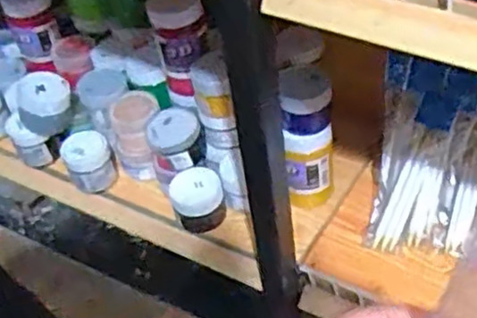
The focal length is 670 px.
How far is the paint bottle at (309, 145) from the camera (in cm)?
78.1
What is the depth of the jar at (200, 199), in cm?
80.9
